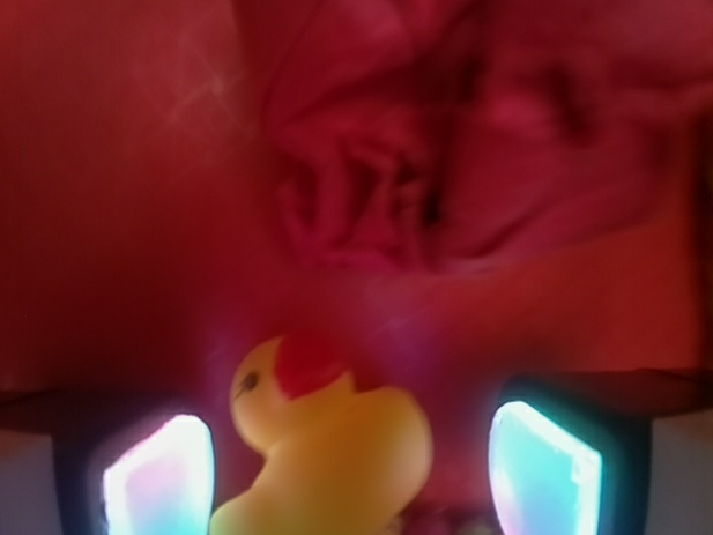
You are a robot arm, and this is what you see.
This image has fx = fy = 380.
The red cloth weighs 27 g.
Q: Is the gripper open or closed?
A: It is open
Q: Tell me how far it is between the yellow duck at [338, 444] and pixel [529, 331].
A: 1.9 inches
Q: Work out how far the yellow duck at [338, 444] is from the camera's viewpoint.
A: 1.8 inches
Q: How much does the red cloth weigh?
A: The red cloth weighs 27 g.
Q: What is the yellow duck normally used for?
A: Playing with in the bath
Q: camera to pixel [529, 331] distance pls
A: 3.0 inches
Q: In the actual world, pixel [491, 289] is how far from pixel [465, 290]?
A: 0.2 inches
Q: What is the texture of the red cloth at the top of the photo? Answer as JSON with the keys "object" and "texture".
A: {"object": "red cloth", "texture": "wrinkled"}
